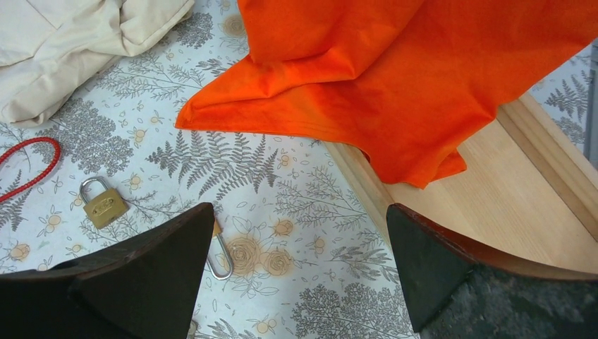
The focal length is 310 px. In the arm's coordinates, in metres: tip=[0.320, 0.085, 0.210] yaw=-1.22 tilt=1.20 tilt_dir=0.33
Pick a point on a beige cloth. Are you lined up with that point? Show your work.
Beige cloth: pixel (65, 37)
Going straight down, the gripper lands at: (294, 247)
Gap right in the image ≈ -0.266 m
Gap up in the image ≈ 0.230 m
Image right, in the arm's axes = (cos(yaw), sin(yaw)) = (cos(-1.22), sin(-1.22)) = (0.344, -0.939)
Image up, in the arm's axes = (-sin(yaw), cos(yaw)) = (0.939, 0.344)
Move = gap right × image right + gap up × image up = -0.266 × (0.344, -0.939) + 0.230 × (0.939, 0.344) = (0.124, 0.329) m
Target = tip + move = (0.320, 0.085) + (0.124, 0.329) = (0.444, 0.414) m
Distance to move = √(0.124² + 0.329²) = 0.352 m
Lined up (within 0.02 m)? 0.352 ≥ 0.02, so no
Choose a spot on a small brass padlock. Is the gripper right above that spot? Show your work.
Small brass padlock: pixel (106, 206)
Going straight down, the gripper lands at: (294, 247)
Gap right in the image ≈ -0.207 m
Gap up in the image ≈ 0.042 m
Image right, in the arm's axes = (cos(yaw), sin(yaw)) = (cos(-1.22), sin(-1.22)) = (0.344, -0.939)
Image up, in the arm's axes = (-sin(yaw), cos(yaw)) = (0.939, 0.344)
Move = gap right × image right + gap up × image up = -0.207 × (0.344, -0.939) + 0.042 × (0.939, 0.344) = (-0.032, 0.209) m
Target = tip + move = (0.320, 0.085) + (-0.032, 0.209) = (0.288, 0.294) m
Distance to move = √((-0.032)² + 0.209²) = 0.211 m
Lined up (within 0.02 m)? 0.211 ≥ 0.02, so no
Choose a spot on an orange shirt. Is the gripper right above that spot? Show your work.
Orange shirt: pixel (387, 75)
Going straight down, the gripper lands at: (294, 247)
Gap right in the image ≈ 0.116 m
Gap up in the image ≈ 0.208 m
Image right, in the arm's axes = (cos(yaw), sin(yaw)) = (cos(-1.22), sin(-1.22)) = (0.344, -0.939)
Image up, in the arm's axes = (-sin(yaw), cos(yaw)) = (0.939, 0.344)
Move = gap right × image right + gap up × image up = 0.116 × (0.344, -0.939) + 0.208 × (0.939, 0.344) = (0.235, -0.037) m
Target = tip + move = (0.320, 0.085) + (0.235, -0.037) = (0.555, 0.048) m
Distance to move = √(0.235² + (-0.037)²) = 0.238 m
Lined up (within 0.02 m)? 0.238 ≥ 0.02, so no
